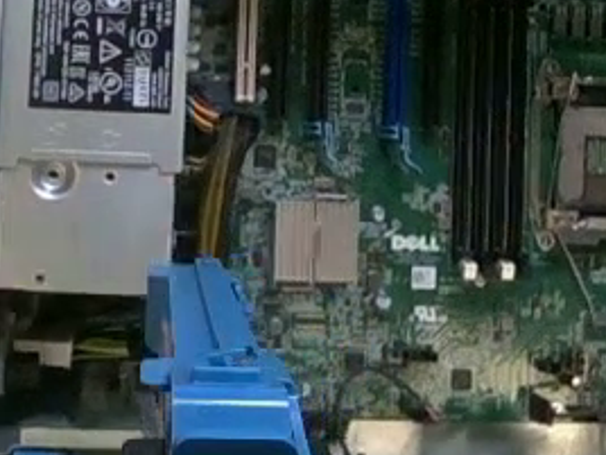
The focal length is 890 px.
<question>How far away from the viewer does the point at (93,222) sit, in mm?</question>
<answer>~309 millimetres.</answer>
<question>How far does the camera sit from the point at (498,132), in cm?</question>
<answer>~49.5 centimetres.</answer>
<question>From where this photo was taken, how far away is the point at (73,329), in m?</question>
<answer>~0.379 metres.</answer>
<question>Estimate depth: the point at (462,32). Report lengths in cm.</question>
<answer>~48.8 centimetres.</answer>
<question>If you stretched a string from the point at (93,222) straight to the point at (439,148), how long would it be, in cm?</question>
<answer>~23.5 centimetres.</answer>
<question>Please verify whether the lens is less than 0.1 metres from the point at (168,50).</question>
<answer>Nope.</answer>
